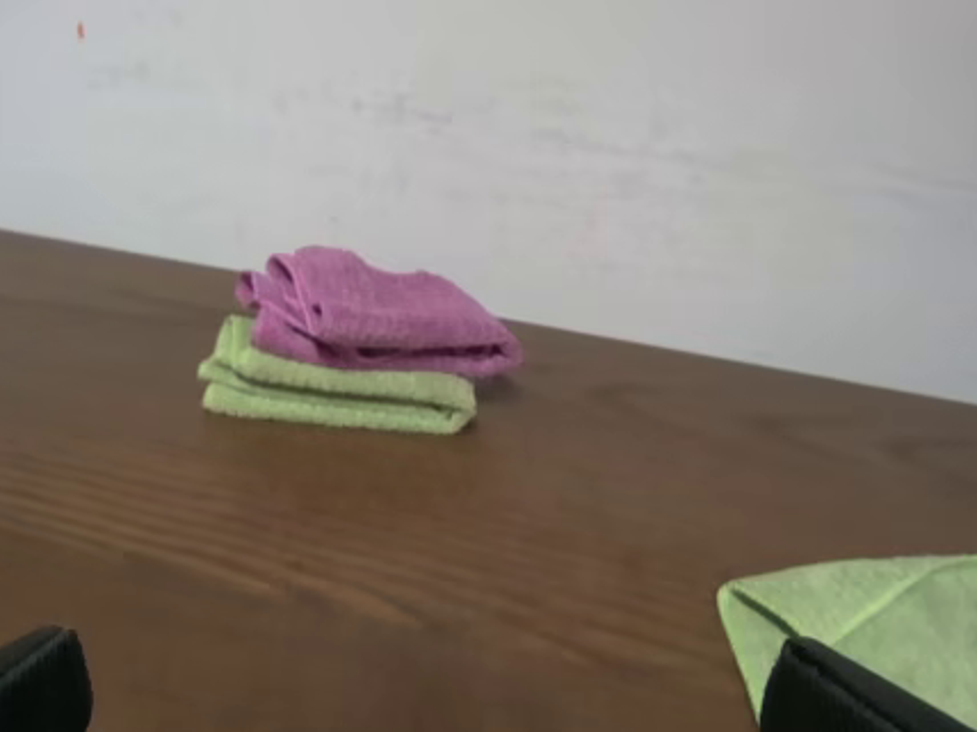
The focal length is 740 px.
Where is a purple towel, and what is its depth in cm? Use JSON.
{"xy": [352, 315], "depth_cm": 42.2}
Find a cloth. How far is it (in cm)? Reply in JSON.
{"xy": [265, 386], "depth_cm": 43.7}
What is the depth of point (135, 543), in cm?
34.6
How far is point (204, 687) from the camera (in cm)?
28.4
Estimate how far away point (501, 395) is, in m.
0.510
